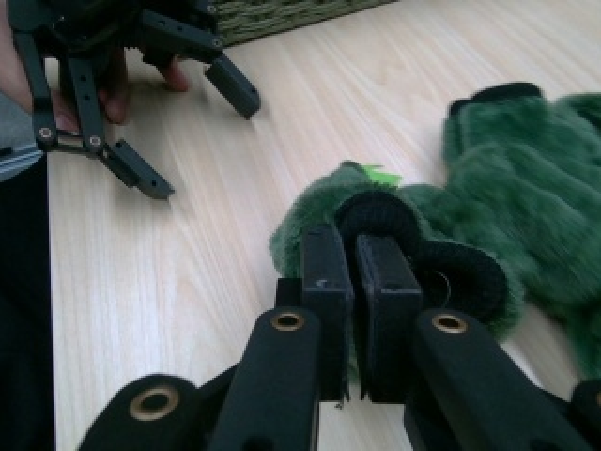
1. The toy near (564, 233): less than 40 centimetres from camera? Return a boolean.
True
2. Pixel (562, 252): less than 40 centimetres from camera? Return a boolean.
True
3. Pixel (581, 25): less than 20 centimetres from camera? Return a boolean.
False
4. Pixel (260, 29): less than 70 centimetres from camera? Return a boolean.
True
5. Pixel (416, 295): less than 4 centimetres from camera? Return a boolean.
False
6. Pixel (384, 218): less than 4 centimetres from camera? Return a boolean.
False
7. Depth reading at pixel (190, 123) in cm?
28.8 centimetres.
